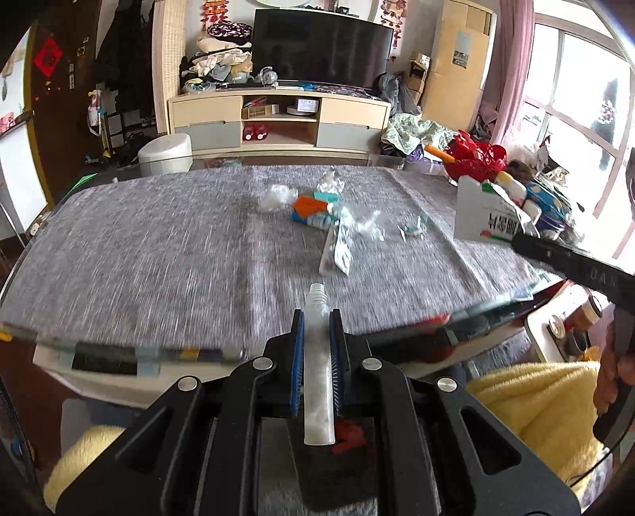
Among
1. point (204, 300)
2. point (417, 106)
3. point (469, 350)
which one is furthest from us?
point (417, 106)

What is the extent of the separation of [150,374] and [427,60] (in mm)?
2262

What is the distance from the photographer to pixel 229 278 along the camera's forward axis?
10.28 inches

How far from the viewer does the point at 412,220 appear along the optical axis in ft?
1.303

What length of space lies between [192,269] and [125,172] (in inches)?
18.57

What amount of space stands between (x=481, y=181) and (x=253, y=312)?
62.7 cm

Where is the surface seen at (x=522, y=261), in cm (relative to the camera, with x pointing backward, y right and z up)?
(-35.7, 39.9, -1.1)

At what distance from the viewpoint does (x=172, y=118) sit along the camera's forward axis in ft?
3.835

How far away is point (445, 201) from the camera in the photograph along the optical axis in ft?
1.573

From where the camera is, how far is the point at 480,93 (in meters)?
1.289

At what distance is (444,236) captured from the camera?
1.218ft

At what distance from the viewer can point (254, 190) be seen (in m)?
0.403

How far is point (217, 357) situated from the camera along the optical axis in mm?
195

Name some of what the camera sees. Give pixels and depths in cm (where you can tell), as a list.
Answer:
- clear printed sleeve [337, 250]
- foil ball [330, 181]: 39.7 cm
- yellow cushion [532, 393]
- orange wrapper [310, 205]: 33.4 cm
- grey cloth [159, 246]: 28.2 cm
- small clear plastic vial [318, 357]

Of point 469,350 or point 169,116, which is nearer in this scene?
point 469,350

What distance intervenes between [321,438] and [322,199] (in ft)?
1.094

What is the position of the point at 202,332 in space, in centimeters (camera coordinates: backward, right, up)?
(-20.8, -11.1, -7.3)

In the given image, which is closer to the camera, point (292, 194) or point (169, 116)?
point (292, 194)
